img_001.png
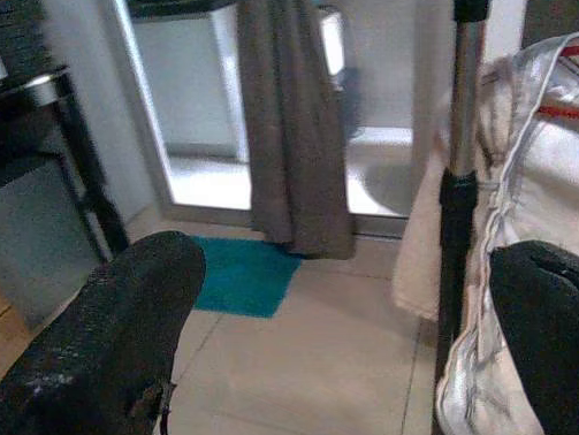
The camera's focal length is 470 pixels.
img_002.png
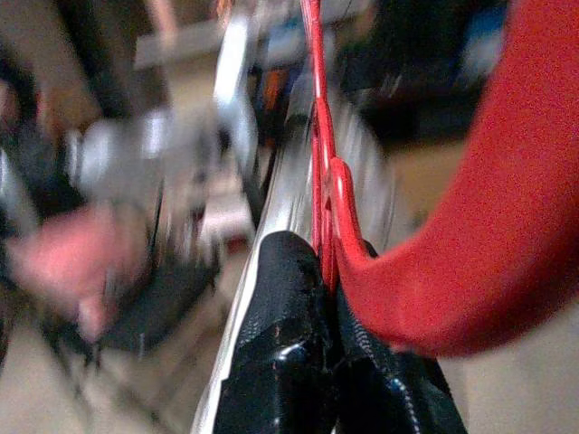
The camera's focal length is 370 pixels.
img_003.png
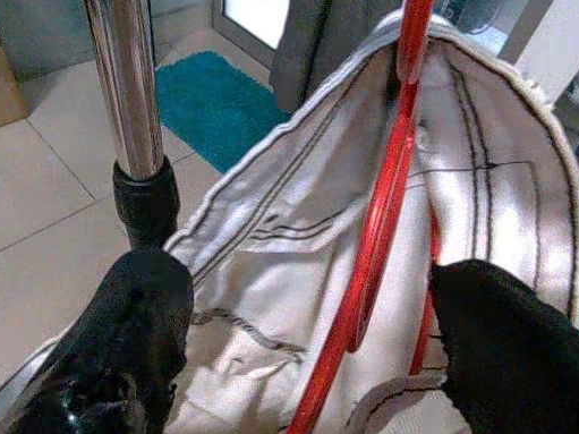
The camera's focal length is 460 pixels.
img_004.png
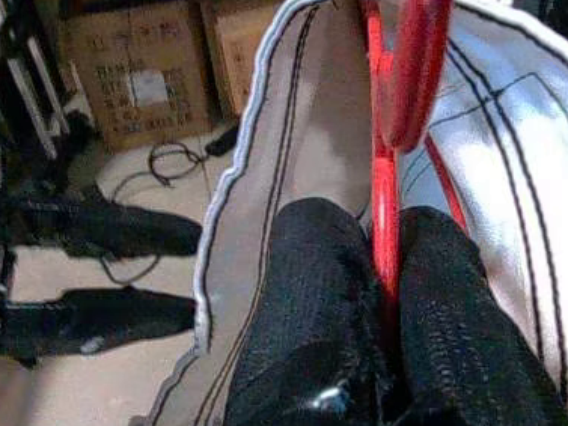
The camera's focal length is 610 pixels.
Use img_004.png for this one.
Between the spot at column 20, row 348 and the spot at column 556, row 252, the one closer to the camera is the spot at column 556, row 252.
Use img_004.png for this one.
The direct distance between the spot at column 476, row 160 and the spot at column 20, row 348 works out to 0.18 meters.
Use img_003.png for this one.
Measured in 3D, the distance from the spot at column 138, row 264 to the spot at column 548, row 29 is 0.53 meters.
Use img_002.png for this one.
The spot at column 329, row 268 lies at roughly 0.08 meters from the camera.
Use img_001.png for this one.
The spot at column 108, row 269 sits 0.08 meters from the camera.
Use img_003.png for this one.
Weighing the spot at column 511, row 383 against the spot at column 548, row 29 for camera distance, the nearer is the spot at column 511, row 383.
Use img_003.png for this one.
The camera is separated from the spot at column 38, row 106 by 1.12 meters.
